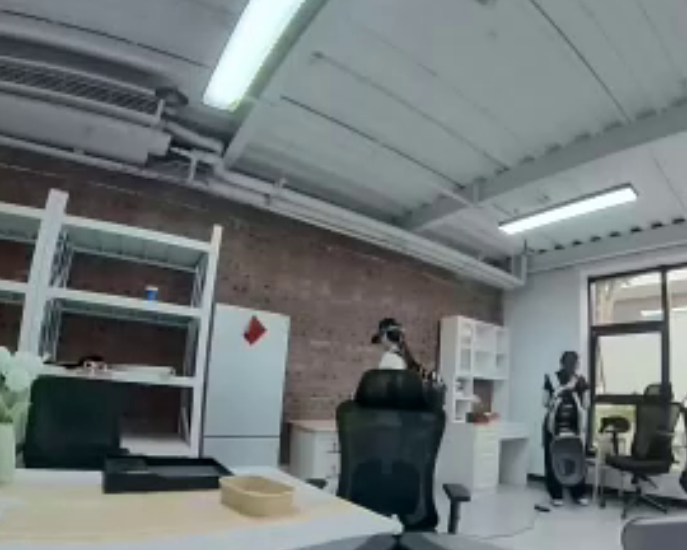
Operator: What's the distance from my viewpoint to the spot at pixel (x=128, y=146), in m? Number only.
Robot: 2.531
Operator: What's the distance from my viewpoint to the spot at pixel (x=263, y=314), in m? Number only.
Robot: 2.493
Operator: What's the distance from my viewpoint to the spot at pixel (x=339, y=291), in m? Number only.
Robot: 3.558
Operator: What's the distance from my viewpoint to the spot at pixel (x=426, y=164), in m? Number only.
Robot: 3.080
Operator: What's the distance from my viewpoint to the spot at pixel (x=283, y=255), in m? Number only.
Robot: 3.334
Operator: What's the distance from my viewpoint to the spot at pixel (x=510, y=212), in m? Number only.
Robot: 3.633
